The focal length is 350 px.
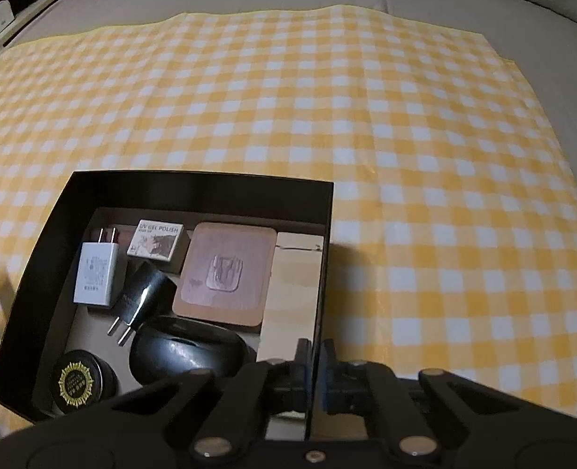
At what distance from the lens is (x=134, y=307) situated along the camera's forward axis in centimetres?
21.2

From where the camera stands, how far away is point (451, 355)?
211mm

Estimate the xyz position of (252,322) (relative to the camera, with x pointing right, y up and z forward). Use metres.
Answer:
(-0.023, -0.054, 0.213)

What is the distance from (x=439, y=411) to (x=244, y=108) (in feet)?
1.114

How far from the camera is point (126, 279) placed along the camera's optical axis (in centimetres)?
23.5

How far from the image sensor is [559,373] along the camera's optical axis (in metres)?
0.193

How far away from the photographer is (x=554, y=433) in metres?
0.045

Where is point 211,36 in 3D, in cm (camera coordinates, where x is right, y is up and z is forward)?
(-11.8, 29.1, 44.8)

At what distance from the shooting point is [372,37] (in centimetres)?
41.6

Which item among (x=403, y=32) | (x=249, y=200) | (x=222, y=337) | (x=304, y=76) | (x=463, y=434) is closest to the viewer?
(x=463, y=434)

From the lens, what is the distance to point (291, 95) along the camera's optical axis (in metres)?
0.356

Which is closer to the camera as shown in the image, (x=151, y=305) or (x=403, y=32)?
(x=151, y=305)

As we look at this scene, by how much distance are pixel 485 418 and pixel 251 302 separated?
17.6 cm

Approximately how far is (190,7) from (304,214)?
535 mm

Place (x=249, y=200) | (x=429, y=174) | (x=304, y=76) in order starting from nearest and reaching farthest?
(x=249, y=200) < (x=429, y=174) < (x=304, y=76)

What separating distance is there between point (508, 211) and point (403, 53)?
0.261m

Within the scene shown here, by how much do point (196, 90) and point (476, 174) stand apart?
0.317 metres

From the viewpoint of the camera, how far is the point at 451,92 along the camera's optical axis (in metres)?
0.363

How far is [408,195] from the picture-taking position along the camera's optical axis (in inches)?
11.10

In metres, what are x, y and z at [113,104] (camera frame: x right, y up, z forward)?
(-0.220, 0.163, 0.376)

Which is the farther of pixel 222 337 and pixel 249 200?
pixel 249 200

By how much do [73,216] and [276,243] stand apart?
0.511 ft

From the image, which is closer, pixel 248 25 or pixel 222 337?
pixel 222 337
